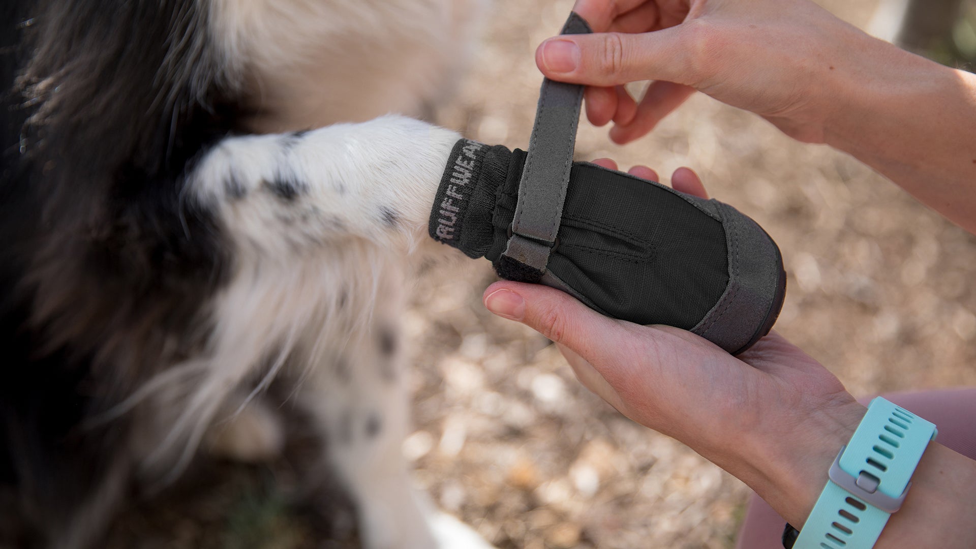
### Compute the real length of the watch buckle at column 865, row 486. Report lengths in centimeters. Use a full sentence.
Measured end to end, the watch buckle at column 865, row 486 is approximately 3 centimeters.

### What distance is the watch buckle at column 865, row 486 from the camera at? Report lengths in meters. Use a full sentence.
In this image, the depth of the watch buckle at column 865, row 486 is roughly 0.31 meters.

